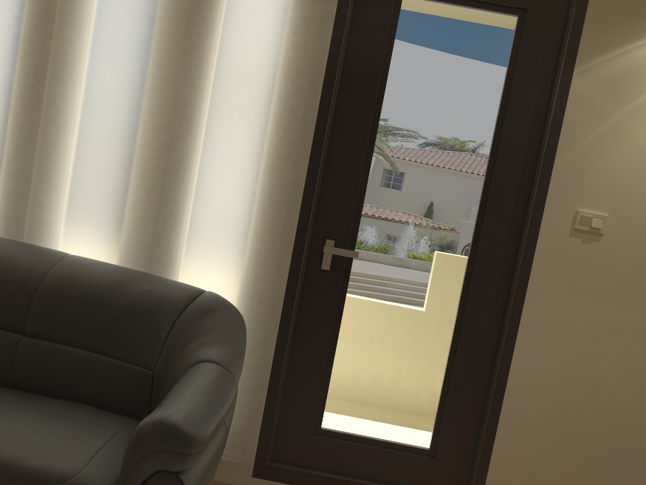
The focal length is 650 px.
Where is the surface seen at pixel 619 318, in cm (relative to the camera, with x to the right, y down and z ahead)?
(126, 32, 274)

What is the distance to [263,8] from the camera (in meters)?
2.73

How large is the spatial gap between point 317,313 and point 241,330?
1.35 ft

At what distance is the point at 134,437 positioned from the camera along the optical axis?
1818mm

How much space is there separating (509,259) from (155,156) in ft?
5.14

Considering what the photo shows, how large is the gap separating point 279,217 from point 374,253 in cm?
44

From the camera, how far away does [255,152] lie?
2769mm

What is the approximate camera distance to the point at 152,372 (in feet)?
7.91

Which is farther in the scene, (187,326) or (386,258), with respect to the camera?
(386,258)

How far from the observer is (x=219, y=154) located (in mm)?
2780

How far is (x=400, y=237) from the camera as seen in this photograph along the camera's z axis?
2.83m

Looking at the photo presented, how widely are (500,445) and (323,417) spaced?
2.56 feet

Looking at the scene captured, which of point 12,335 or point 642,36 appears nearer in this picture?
point 12,335

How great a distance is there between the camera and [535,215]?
2.74 m

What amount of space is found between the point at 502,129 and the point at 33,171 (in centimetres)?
200

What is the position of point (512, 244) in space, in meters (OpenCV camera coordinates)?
(0.81, 0.01, 2.77)

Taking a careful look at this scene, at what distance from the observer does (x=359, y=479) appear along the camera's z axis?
2.87 metres

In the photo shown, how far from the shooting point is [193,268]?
9.25 ft

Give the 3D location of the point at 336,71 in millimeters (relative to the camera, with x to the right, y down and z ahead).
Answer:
(56, -714, 2746)

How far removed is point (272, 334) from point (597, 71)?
1.75 metres

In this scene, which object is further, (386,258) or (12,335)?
(386,258)
